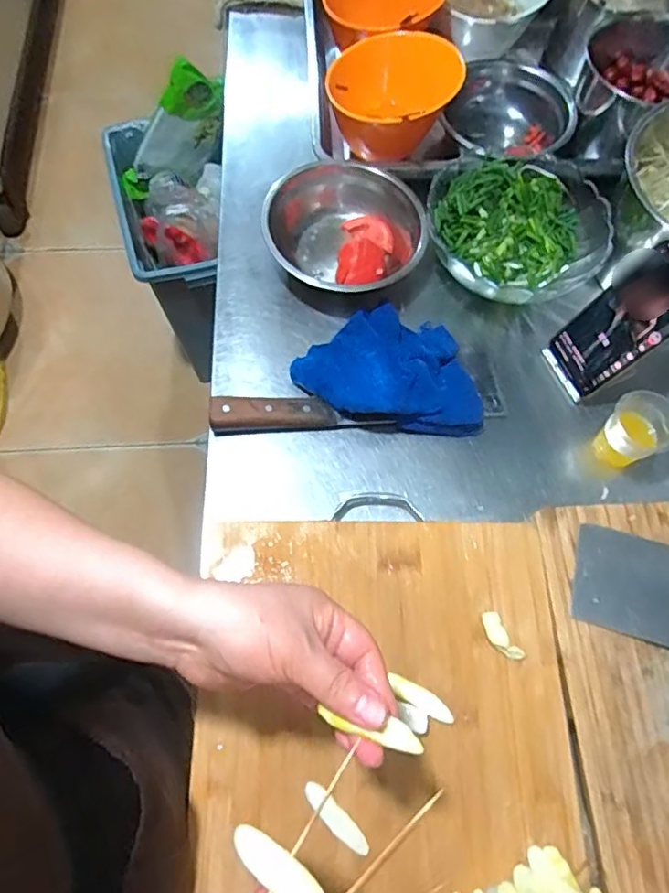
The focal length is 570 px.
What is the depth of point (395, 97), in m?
0.599
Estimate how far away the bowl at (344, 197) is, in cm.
60.7
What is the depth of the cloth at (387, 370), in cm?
55.4
